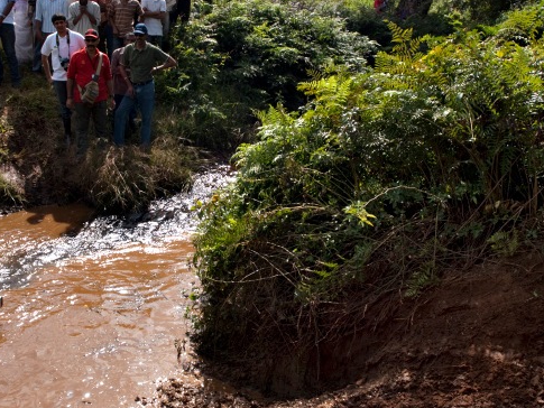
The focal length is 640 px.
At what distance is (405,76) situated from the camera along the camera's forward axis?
5.73 m

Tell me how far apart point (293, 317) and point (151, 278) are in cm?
291

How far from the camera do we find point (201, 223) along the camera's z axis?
21.5 feet

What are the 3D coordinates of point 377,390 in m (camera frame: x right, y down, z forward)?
(0.74, 1.31, 4.45)

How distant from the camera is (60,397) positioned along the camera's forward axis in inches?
210

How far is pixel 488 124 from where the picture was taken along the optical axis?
17.0ft

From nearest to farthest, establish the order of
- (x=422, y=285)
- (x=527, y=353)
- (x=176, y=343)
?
(x=527, y=353) < (x=422, y=285) < (x=176, y=343)

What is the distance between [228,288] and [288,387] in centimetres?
114

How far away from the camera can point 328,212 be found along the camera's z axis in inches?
221

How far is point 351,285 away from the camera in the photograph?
5.19m

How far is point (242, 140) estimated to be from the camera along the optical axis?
11.9m

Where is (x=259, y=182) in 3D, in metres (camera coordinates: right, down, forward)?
(-0.12, -0.21, 6.25)

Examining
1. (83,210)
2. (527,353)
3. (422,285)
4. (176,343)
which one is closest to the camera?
(527,353)

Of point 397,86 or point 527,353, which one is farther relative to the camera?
point 397,86

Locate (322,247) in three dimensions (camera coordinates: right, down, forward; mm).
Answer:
(434, 374, 5490)

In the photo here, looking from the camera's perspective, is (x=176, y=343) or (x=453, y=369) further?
(x=176, y=343)

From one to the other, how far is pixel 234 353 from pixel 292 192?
1.59 m

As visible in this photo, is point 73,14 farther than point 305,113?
Yes

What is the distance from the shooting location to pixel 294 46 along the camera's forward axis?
540 inches

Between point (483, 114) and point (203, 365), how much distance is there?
329 cm

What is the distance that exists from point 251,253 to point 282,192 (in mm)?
700

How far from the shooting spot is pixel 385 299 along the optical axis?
505 centimetres

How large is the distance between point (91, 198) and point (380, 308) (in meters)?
5.92
